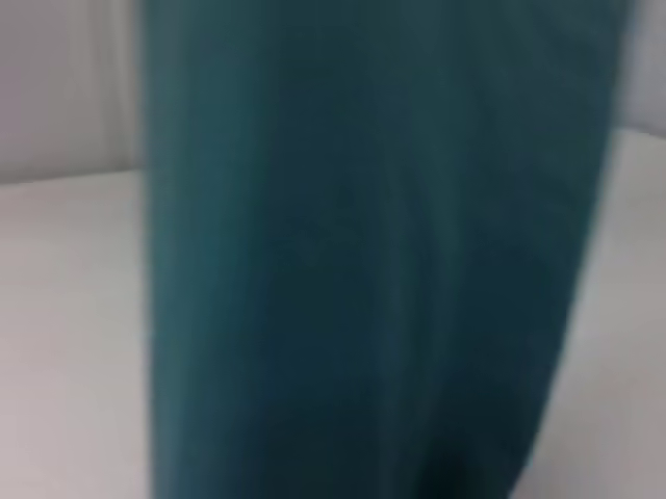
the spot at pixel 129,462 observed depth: 11.6 in
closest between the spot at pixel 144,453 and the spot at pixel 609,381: The spot at pixel 144,453
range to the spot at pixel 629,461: 12.6 in
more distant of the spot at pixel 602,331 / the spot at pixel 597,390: The spot at pixel 602,331
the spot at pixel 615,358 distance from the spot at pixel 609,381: 1.1 in
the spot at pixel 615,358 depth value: 15.9 in
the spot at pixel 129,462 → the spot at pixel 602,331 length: 12.3 in
